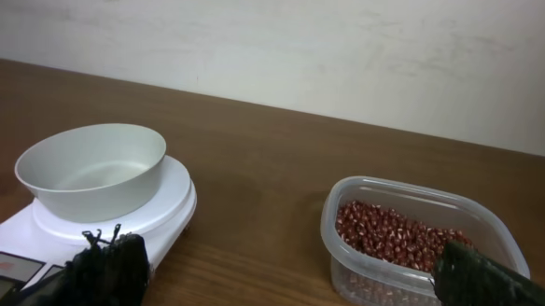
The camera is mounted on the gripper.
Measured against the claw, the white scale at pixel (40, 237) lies left.
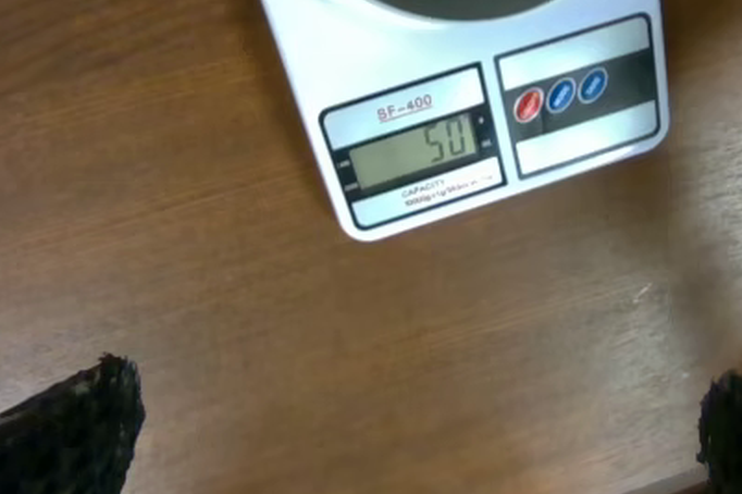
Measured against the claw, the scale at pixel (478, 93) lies right.
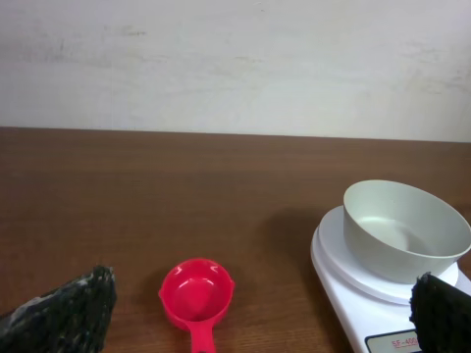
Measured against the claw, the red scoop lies left.
